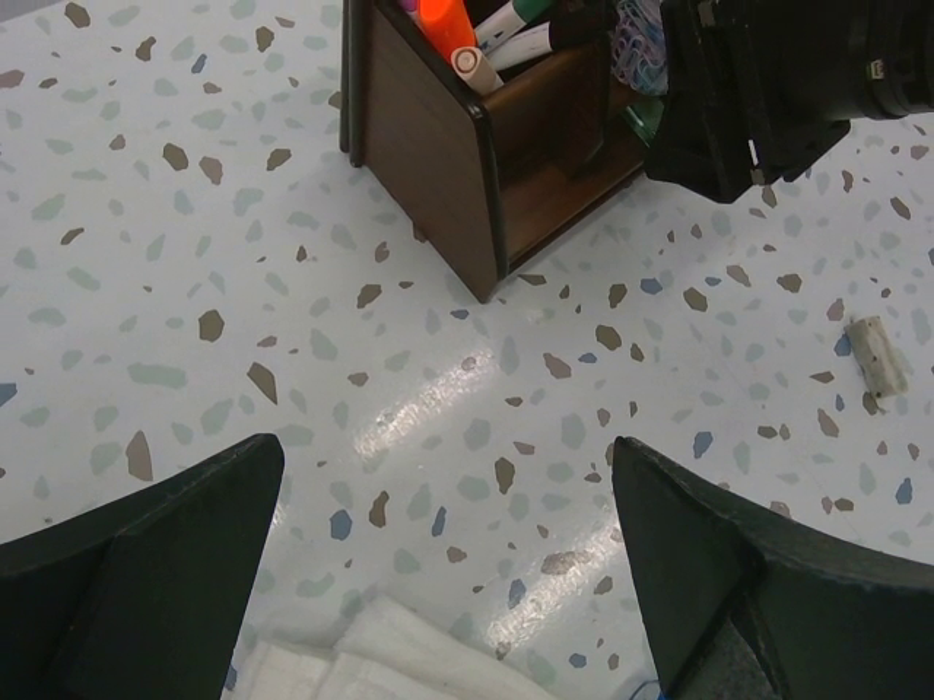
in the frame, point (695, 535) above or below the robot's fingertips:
below
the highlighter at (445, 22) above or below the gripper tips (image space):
above
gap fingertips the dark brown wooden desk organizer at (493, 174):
6 inches
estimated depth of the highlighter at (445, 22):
9 inches
